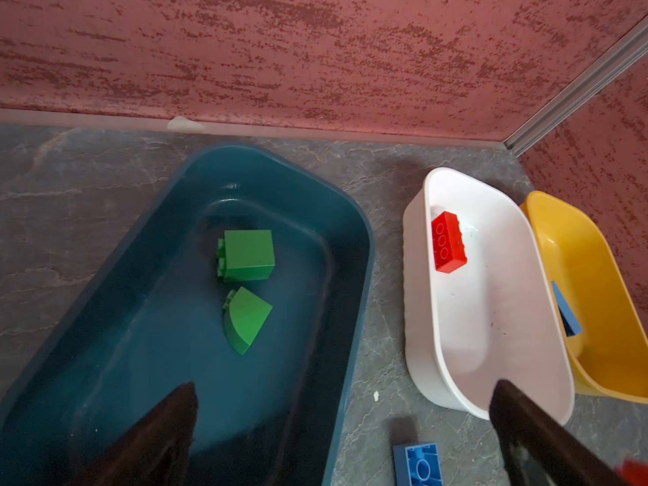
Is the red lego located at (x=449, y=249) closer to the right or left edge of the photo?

right

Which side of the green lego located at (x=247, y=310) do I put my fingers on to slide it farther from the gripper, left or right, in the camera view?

right

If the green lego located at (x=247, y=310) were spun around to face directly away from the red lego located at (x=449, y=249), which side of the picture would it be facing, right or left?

left

